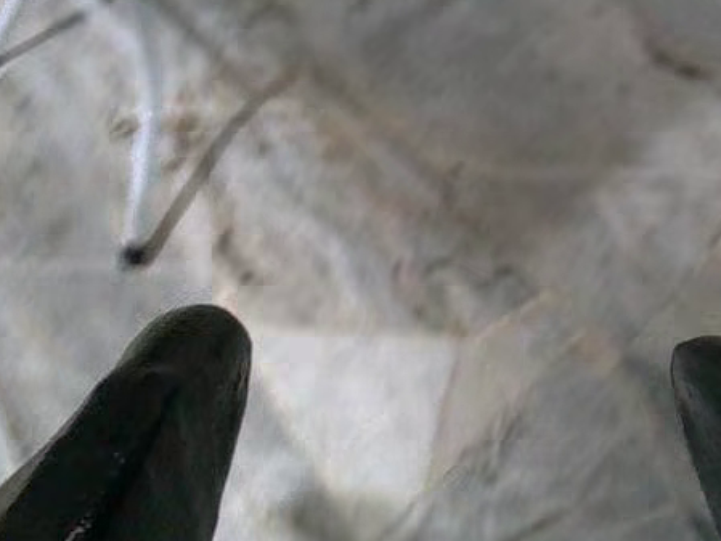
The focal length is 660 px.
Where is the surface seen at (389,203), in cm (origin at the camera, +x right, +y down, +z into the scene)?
(3.7, -8.1, 80.1)

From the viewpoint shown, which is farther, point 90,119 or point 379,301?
point 90,119

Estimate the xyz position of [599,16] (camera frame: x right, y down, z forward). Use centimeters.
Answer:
(30.4, -32.1, 81.9)

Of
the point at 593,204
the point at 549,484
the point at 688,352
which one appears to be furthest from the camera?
the point at 593,204

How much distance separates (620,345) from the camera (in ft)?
2.126

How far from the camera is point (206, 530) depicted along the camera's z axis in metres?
0.083

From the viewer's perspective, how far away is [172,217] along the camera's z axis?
0.884 metres

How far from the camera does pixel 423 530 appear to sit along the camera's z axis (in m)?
0.644

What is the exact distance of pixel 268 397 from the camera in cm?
74.7

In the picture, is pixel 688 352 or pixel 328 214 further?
pixel 328 214

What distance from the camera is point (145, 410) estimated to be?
0.227 ft

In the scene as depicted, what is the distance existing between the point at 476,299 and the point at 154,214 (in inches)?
17.37

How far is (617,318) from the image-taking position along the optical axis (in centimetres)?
66.0

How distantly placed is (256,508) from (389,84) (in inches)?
21.42

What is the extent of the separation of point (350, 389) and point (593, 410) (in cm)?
26.0

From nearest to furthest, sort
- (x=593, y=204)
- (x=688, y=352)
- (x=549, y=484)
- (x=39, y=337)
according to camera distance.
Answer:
(x=688, y=352)
(x=549, y=484)
(x=593, y=204)
(x=39, y=337)

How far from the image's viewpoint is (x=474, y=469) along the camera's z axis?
0.649 metres

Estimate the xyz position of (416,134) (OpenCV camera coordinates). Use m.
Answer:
(0.073, -0.171, 0.829)

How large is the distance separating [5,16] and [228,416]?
1245 mm

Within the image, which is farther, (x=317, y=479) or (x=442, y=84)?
(x=442, y=84)

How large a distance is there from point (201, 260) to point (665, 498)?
59.8cm

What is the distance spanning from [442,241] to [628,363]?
0.250m

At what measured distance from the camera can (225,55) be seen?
0.958 metres
